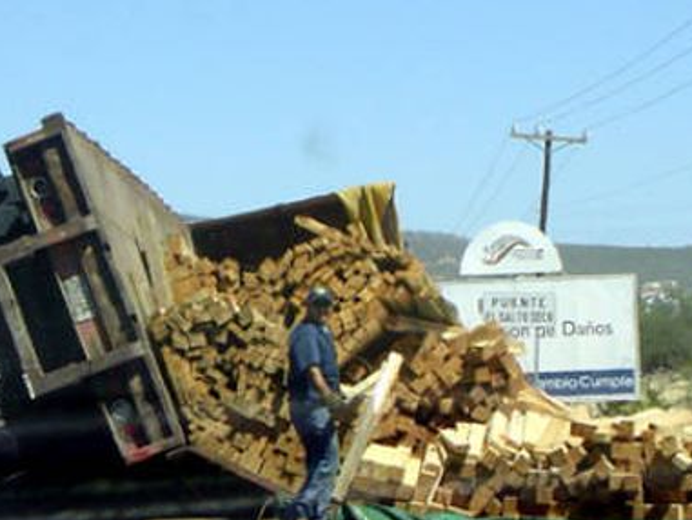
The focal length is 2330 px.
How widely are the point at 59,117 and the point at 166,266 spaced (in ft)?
8.38

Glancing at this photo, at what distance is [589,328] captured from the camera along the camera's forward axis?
27.8 meters

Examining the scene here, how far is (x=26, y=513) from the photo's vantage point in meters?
17.8

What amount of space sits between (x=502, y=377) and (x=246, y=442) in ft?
7.66

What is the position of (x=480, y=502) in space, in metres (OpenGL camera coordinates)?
(0.95, -1.72, -16.49)

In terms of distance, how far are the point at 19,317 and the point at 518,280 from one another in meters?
12.6

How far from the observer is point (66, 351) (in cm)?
1652

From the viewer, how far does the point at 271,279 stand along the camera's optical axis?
1808 centimetres

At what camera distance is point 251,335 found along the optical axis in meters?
17.2

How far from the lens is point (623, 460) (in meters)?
16.3

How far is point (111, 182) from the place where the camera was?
57.3ft

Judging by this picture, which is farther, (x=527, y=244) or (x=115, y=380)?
(x=527, y=244)

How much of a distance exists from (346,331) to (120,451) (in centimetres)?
241

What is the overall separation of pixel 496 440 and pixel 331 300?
5.23ft

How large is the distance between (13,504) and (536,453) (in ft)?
13.7

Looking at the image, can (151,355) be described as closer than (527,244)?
Yes

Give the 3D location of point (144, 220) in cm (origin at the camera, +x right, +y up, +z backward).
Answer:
(-159, 31, -1842)

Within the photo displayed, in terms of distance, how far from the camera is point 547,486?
16.4m

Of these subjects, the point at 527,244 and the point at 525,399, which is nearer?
the point at 525,399

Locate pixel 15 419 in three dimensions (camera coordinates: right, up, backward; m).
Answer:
(-2.58, -1.24, -18.24)

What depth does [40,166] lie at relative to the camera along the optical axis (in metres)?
16.2
